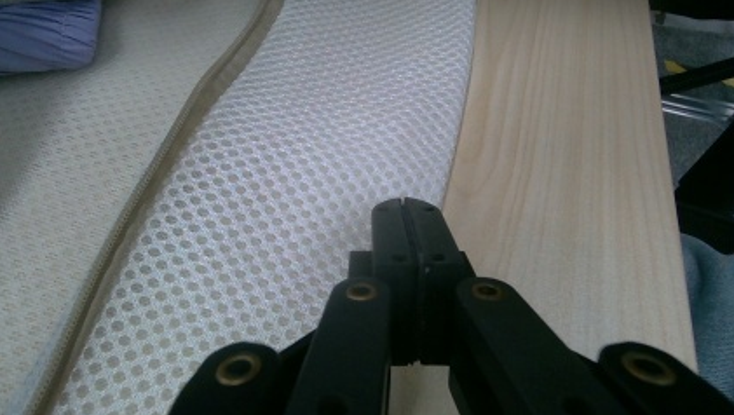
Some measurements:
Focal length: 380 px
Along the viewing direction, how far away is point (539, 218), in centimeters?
Close to 13.1 cm.
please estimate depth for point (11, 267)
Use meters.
Its depth is about 0.107 m.
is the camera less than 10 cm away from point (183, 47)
No
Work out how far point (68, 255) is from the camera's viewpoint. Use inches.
Somewhere near 4.3 in.
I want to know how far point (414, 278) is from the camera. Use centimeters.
Point (414, 278) sits about 7.7 cm away.
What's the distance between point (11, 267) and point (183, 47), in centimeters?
Close to 9.5 cm.
